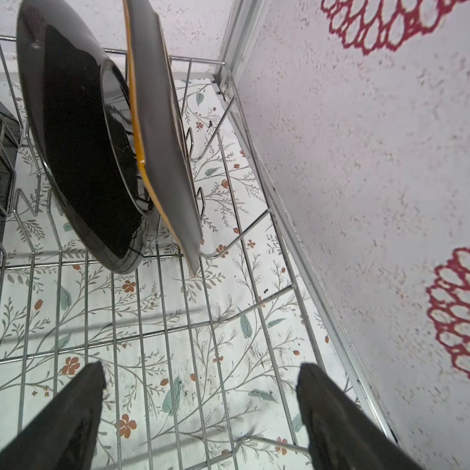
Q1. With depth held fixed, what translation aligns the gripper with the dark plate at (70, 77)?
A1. Left: 0.082 m, up: 0.093 m

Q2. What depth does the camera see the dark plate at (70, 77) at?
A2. Roughly 0.167 m

